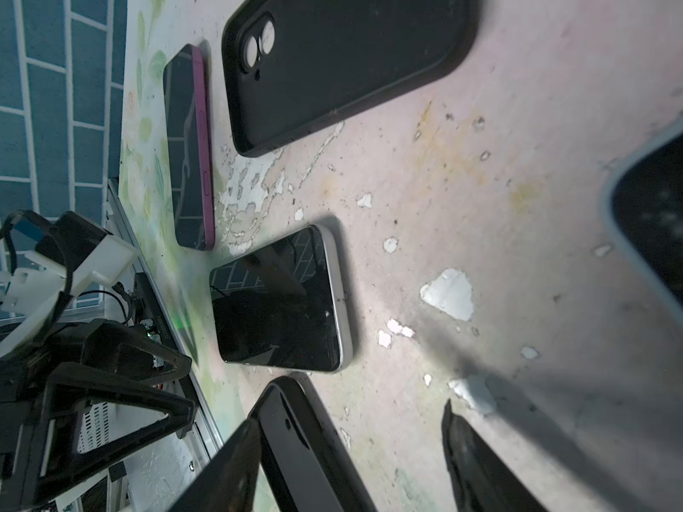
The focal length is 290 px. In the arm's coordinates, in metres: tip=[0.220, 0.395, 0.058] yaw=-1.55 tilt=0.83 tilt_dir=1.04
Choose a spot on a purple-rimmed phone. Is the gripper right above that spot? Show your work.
Purple-rimmed phone: pixel (183, 79)
Where the gripper would land: (411, 385)
Error right in the image ~ -0.194 m
Error up in the image ~ 0.182 m
Image right, in the arm's axes = (cos(yaw), sin(yaw)) = (cos(-1.55), sin(-1.55)) = (0.021, -1.000)
Image up, in the arm's axes = (-sin(yaw), cos(yaw)) = (1.000, 0.021)
Move = error right * image right + error up * image up = -0.194 * (0.021, -1.000) + 0.182 * (1.000, 0.021) = (0.178, 0.198) m
Target = tip + move = (0.220, 0.395) + (0.178, 0.198) = (0.398, 0.593) m
Distance to move = sqrt(0.178**2 + 0.198**2) = 0.266 m
Lined up (within 0.02 m)? 0.266 >= 0.02, so no
